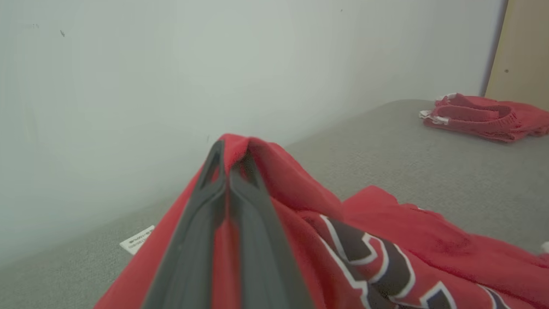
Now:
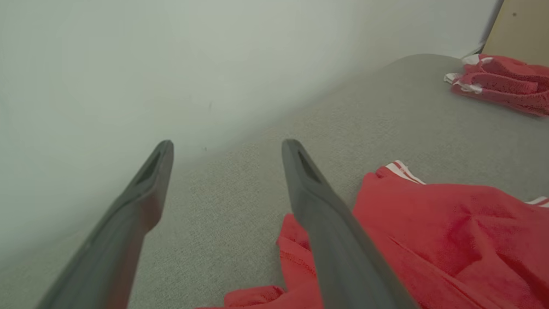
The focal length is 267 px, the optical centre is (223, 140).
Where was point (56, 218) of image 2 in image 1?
[62, 229]
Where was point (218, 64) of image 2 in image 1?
[215, 101]
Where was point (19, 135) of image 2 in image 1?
[44, 147]
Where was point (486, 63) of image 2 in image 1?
[452, 98]
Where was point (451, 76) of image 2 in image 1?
[425, 113]
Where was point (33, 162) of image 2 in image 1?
[51, 172]
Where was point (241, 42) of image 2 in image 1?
[236, 84]
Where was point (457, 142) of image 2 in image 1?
[422, 162]
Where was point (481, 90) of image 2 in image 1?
[448, 120]
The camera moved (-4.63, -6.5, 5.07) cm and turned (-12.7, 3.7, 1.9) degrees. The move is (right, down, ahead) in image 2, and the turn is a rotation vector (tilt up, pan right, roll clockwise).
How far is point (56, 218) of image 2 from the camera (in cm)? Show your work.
In image 1: (62, 229)
Lens distortion: small
With the camera's turn undone = (62, 229) rotated by (12.7, -3.7, -1.9) degrees = (49, 174)
Shift in y = 174 - 218 = -44 px
Pixels from centre = 174 - 140 = 34 px
Depth = (focal length * move down - pixels from centre * move ahead) / shift = (267 * (-6.5) - 34 * 5.07) / (-44) = (-1735.5 - 172.38) / (-44) = -1907.88 / (-44) = 43.4 cm
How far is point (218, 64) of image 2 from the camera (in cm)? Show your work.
In image 1: (215, 101)
Lens distortion: small
With the camera's turn undone = (215, 101) rotated by (12.7, -3.7, -1.9) degrees = (194, 38)
Shift in y = 38 - 64 = -26 px
Pixels from centre = 38 - 140 = -102 px
Depth = (focal length * move down - pixels from centre * move ahead) / shift = (267 * (-6.5) - (-102) * 5.07) / (-26) = (-1735.5 - (-517.14)) / (-26) = -1218.36 / (-26) = 46.9 cm
